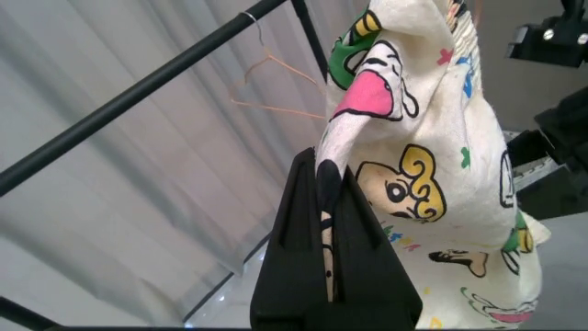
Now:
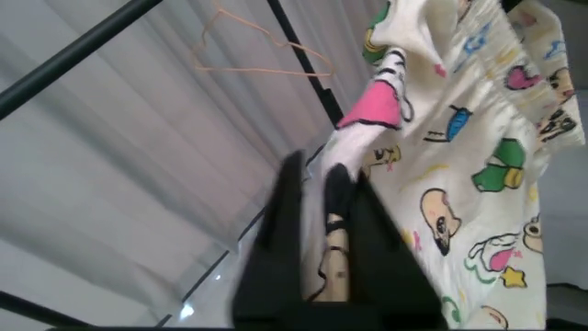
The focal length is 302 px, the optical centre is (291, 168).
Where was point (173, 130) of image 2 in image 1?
[192, 150]
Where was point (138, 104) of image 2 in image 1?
[163, 124]
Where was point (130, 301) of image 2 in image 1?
[131, 317]
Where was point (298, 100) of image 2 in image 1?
[313, 128]
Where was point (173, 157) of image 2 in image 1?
[189, 176]
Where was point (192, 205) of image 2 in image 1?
[202, 224]
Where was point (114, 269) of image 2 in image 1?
[120, 285]
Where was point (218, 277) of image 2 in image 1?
[222, 298]
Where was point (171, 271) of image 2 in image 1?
[175, 289]
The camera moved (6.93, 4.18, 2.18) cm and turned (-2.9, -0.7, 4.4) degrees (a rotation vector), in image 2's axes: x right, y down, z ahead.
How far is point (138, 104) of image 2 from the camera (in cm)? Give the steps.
Match in image 1: (163, 124)
Lens distortion: small
Corrected for the turn = (163, 124) rotated by (2.9, 0.7, -4.4) degrees = (163, 118)
Parallax in x = 163 − 138 = 25 px
Pixels from centre = 163 − 291 = -128 px
Depth = (focal length × move right − pixels from centre × move ahead) ÷ parallax = (302 × 6.93 − (-128) × 2.18) ÷ 25 = (2092.86 − (-279.04)) ÷ 25 = 2371.9 ÷ 25 = 94.9 cm
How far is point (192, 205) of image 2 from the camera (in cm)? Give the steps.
Match in image 1: (202, 224)
Lens distortion: small
Corrected for the turn = (202, 224) rotated by (2.9, 0.7, -4.4) degrees = (211, 215)
Parallax in x = 211 − 192 = 19 px
Pixels from centre = 211 − 291 = -80 px
Depth = (focal length × move right − pixels from centre × move ahead) ÷ parallax = (302 × 6.93 − (-80) × 2.18) ÷ 19 = (2092.86 − (-174.4)) ÷ 19 = 2267.26 ÷ 19 = 119.3 cm
